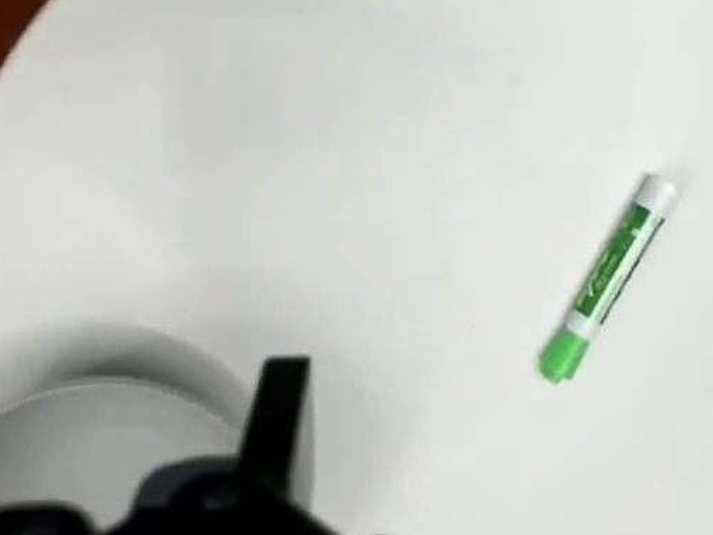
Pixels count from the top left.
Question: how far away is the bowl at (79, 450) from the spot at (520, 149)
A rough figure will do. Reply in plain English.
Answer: The distance is about 0.27 meters.

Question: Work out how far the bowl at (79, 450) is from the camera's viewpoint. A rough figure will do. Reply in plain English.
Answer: The camera is 0.52 meters from the bowl at (79, 450).

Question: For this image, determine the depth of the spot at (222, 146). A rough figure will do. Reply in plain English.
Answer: 0.50 meters or so.

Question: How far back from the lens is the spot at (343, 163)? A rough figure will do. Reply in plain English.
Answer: I'd estimate 0.51 meters.

